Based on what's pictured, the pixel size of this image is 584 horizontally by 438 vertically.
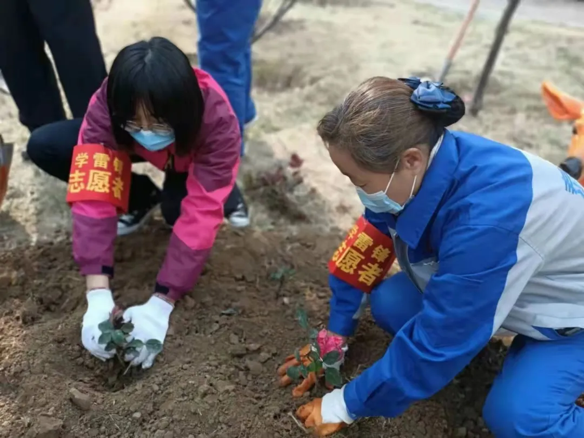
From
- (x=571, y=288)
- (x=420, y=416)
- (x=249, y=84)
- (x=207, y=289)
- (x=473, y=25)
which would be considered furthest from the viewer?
(x=473, y=25)

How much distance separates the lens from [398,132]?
127 cm

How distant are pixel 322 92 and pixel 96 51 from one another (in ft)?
6.08

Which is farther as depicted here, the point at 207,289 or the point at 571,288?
the point at 207,289

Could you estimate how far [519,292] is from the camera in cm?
136

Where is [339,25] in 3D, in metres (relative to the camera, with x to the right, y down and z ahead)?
(0.42, -1.71, 5.27)

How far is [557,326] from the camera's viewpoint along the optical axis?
1503 mm

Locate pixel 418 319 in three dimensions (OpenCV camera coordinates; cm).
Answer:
(30, 23, 139)

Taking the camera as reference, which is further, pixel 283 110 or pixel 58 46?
pixel 283 110

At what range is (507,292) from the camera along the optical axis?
1324 mm

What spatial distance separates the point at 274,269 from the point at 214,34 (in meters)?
1.01

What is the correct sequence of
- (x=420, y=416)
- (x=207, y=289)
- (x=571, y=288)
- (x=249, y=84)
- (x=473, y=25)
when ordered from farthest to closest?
(x=473, y=25) → (x=249, y=84) → (x=207, y=289) → (x=420, y=416) → (x=571, y=288)

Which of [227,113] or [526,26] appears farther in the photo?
[526,26]

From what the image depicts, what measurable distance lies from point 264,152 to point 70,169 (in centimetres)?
140

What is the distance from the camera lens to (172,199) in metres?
2.29

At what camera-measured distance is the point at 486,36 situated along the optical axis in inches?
204

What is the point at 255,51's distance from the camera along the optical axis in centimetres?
450

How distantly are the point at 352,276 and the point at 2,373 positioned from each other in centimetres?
105

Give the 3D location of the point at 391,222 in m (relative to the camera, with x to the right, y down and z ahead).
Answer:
(0.26, 0.01, 1.55)

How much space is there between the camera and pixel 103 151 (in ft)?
6.16

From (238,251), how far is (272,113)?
153 centimetres

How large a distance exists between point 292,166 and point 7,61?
4.51 feet

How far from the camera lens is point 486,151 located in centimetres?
140
